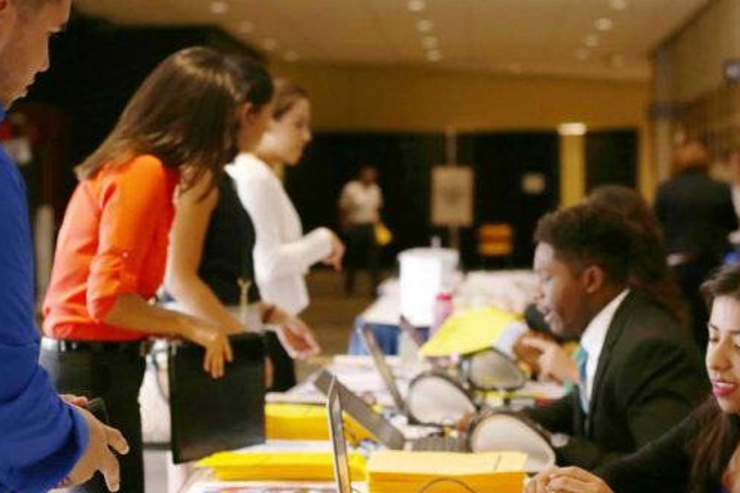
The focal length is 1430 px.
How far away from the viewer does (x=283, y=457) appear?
293 cm

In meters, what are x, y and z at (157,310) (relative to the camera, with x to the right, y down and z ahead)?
(-0.45, 0.14, 3.01)

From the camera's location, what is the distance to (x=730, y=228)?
31.7ft

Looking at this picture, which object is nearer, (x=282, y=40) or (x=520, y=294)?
(x=520, y=294)

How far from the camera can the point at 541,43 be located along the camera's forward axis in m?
20.7

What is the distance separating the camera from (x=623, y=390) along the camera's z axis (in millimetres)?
3026

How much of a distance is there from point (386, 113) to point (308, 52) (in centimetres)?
350

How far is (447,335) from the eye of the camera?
4344 millimetres

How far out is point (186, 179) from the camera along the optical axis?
3216 millimetres

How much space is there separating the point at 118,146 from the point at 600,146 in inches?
883

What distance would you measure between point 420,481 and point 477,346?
1507 mm

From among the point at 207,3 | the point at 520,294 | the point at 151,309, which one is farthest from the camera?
the point at 207,3

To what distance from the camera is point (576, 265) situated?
3250 millimetres

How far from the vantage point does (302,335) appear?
4184 millimetres

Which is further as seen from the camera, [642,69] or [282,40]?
[642,69]

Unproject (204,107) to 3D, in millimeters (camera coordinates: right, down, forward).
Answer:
(-367, -307, 3173)

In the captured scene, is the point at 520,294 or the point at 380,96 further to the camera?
the point at 380,96

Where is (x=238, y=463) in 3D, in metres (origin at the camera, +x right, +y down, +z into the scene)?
(-0.27, 0.44, 2.89)

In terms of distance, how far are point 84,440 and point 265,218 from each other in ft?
9.83

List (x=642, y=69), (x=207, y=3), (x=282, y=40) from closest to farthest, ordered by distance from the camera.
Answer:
1. (x=207, y=3)
2. (x=282, y=40)
3. (x=642, y=69)

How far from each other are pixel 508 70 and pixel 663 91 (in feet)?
16.4

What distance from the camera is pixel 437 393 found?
3.65 m

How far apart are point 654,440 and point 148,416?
1.28 metres
